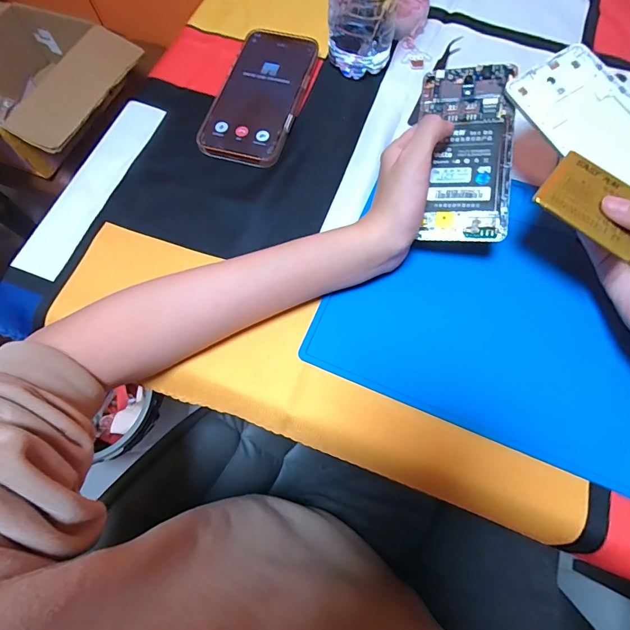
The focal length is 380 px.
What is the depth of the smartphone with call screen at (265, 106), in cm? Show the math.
Edge pixels: (282, 34), (232, 161)
Physical span parallel to the image plane ≈ 13.9 cm
Span in pixels = √((282 − 232)² + (161 − 34)²) = 136 px
Depth = focal length × physical span ÷ span in pixels = 380 × 13.9 ÷ 136 = 38.8 cm
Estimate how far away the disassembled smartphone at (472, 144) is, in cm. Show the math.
Edge pixels: (467, 67), (464, 242)
Physical span parallel to the image plane ≈ 13.6 cm
Span in pixels = √((467 − 464)² + (242 − 67)²) = 175 px
Depth = focal length × physical span ÷ span in pixels = 380 × 13.6 ÷ 175 = 29.5 cm
